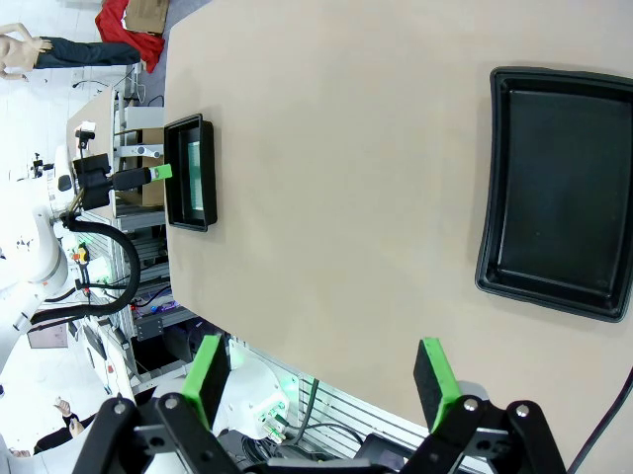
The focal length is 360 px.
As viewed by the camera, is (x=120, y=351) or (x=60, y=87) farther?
(x=60, y=87)

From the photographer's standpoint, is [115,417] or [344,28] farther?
[344,28]

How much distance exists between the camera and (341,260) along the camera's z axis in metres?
0.415

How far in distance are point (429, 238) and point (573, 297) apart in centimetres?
15.2

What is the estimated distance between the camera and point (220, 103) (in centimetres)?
51.7

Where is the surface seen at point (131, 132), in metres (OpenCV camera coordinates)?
(-1.034, -0.633, 1.717)

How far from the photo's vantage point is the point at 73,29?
2159 mm

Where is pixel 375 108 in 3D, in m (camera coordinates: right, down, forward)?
(0.062, -0.146, 0.352)

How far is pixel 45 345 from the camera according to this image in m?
2.069

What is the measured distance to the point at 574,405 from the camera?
0.255m

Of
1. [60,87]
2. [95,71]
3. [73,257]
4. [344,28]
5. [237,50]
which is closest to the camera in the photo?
[344,28]

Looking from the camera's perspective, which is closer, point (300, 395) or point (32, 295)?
point (32, 295)

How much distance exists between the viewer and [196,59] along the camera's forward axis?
547 millimetres

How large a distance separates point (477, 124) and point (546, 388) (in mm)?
262

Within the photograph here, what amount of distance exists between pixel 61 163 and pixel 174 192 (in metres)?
0.220

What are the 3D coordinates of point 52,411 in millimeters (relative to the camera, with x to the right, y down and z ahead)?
(-2068, 1298, 1997)

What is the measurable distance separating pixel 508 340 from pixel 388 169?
211 mm

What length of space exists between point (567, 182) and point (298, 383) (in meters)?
0.639

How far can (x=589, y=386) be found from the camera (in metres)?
0.243

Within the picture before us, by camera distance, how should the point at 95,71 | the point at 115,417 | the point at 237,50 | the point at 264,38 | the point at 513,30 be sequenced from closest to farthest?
the point at 115,417, the point at 513,30, the point at 264,38, the point at 237,50, the point at 95,71

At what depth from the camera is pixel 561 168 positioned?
243 millimetres

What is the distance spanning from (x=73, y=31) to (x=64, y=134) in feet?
3.205

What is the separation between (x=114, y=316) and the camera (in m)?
1.577
